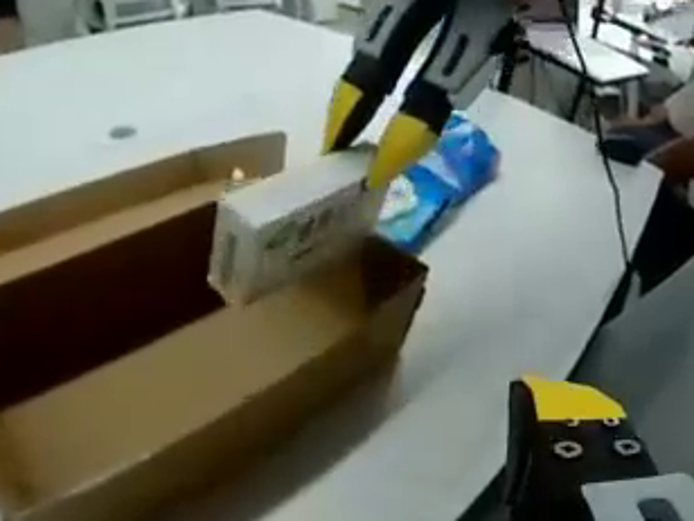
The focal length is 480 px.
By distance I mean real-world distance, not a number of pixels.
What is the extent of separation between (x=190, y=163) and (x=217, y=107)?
24.0 centimetres

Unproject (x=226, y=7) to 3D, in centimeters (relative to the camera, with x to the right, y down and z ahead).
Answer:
(-78.2, -172.4, 285.4)

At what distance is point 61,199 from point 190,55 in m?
0.606

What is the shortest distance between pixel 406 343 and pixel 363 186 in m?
0.170

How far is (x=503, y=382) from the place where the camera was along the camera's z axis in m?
0.369

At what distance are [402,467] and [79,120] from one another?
2.072ft

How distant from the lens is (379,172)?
257mm

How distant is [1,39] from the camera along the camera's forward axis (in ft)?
6.529

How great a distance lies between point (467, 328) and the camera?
0.411m

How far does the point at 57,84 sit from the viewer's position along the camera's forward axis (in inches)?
27.43

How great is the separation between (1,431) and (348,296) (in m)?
0.284

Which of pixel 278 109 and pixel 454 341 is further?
pixel 278 109

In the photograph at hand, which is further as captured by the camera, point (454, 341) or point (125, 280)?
point (454, 341)

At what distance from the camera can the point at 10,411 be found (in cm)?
26.3

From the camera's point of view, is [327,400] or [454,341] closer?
[327,400]

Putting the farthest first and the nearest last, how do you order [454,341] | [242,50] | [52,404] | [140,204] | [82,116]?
[242,50] > [82,116] > [140,204] > [454,341] > [52,404]

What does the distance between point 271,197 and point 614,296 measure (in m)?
0.426

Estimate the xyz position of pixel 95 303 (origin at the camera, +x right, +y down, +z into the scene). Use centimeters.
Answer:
(-17.6, 3.6, 30.5)

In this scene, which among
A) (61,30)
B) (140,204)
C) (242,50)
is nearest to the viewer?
(140,204)

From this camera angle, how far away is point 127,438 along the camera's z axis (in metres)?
0.278

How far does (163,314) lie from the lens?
359 mm

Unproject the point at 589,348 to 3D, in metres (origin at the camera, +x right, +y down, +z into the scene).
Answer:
(0.238, 0.092, 0.416)

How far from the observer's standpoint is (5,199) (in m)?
0.436
